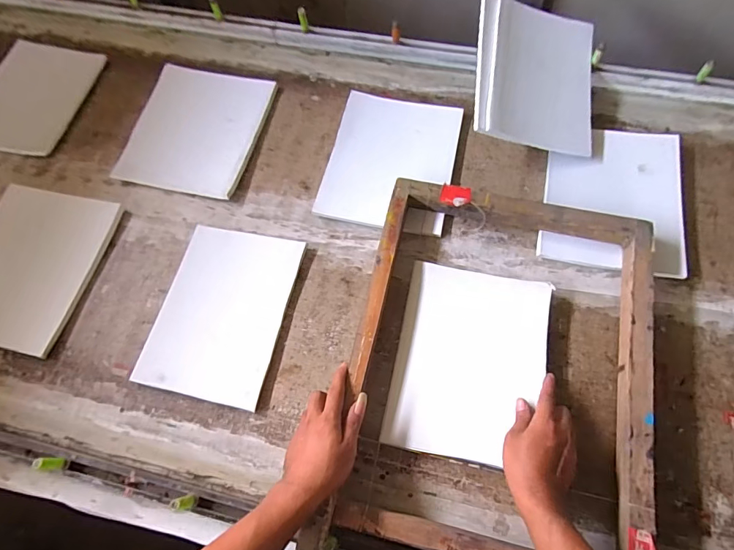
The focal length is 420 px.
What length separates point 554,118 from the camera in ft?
2.351

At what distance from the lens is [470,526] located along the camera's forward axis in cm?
53.6

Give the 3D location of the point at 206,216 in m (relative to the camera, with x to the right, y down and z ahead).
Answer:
(-0.275, -0.102, 0.739)

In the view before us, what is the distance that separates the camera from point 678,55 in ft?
3.367

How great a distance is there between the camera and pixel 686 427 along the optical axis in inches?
21.62

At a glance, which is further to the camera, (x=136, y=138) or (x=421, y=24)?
(x=421, y=24)

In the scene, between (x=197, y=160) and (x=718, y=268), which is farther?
(x=197, y=160)

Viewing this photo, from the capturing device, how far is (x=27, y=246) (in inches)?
28.21

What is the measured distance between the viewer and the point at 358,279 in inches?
26.68

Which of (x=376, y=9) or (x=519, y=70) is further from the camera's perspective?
(x=376, y=9)

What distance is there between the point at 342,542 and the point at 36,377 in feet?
1.661

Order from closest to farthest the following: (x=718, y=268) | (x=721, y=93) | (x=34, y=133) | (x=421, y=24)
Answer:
1. (x=718, y=268)
2. (x=721, y=93)
3. (x=34, y=133)
4. (x=421, y=24)

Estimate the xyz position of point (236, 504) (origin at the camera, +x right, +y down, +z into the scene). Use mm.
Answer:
(-161, 283, 529)

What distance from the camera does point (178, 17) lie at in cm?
86.3

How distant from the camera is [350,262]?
689mm

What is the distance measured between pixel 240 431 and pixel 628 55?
4.105 feet

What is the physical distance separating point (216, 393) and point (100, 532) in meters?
1.102

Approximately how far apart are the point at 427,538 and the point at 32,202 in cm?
81.8

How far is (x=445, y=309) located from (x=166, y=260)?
0.463 meters

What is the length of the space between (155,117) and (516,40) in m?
0.664

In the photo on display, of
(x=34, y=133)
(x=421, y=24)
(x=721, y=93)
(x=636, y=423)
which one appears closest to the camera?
(x=636, y=423)

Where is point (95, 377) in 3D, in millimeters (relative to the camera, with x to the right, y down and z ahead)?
(-400, 151, 642)

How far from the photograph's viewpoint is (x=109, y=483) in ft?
1.827
